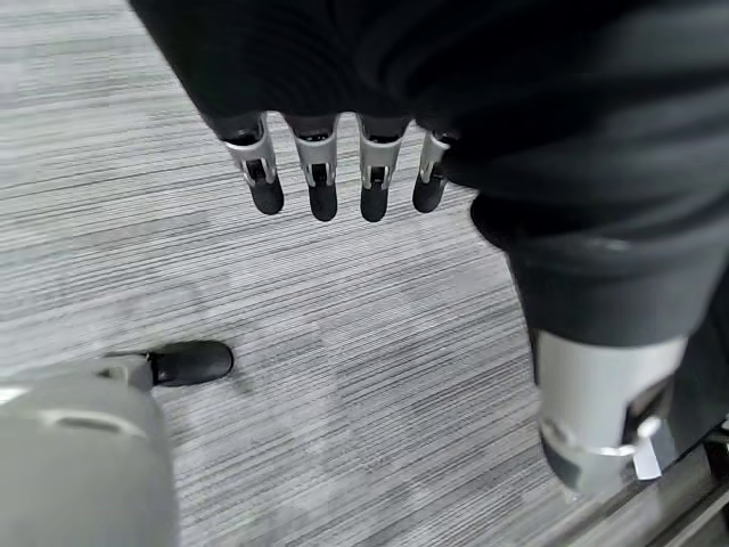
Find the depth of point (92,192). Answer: 52.6 cm.
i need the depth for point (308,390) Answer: 59.6 cm.
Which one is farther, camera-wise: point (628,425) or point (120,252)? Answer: Point (120,252).
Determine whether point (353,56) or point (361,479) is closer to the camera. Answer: Point (353,56).
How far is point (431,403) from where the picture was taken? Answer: 66.2 cm.
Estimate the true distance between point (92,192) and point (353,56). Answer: 63.0 cm.
